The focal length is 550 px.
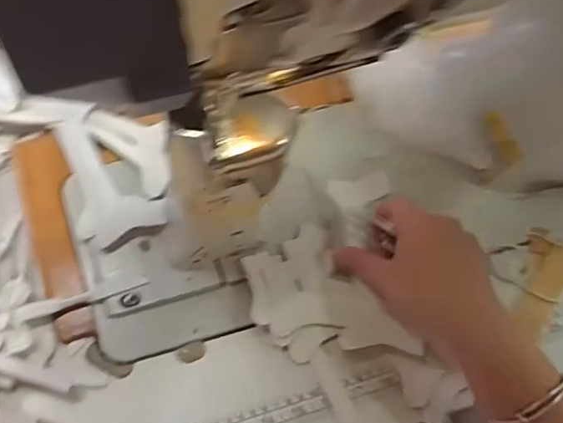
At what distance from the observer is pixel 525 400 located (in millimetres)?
388

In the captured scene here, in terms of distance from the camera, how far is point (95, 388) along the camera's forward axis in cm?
41.4

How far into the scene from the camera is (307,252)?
0.475 meters

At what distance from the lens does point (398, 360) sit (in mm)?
456

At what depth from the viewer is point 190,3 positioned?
6.32 inches

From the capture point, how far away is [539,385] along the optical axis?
38.9cm

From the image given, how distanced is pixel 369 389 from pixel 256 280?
0.125 m

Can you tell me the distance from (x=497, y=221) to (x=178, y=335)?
301 millimetres

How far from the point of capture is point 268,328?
1.454 feet

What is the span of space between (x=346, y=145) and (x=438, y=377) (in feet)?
0.721

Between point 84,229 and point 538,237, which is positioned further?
point 538,237

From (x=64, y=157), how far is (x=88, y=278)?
11.5 cm

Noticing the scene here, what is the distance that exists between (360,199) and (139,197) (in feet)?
0.643

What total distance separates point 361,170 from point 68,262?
0.275 metres

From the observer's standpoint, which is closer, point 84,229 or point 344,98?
point 84,229

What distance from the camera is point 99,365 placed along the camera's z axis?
424 mm

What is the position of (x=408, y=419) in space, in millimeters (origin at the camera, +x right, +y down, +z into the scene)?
(97, 161, 434)

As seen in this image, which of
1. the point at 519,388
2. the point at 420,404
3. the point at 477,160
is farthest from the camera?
the point at 477,160

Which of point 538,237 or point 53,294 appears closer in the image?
point 53,294

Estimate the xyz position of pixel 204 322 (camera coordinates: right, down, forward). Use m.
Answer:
(-0.064, 0.092, 0.449)

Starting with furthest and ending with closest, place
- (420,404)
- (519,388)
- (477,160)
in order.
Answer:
(477,160) > (420,404) > (519,388)

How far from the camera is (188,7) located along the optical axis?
161mm

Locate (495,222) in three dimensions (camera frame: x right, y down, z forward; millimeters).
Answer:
(188, 12, 526)
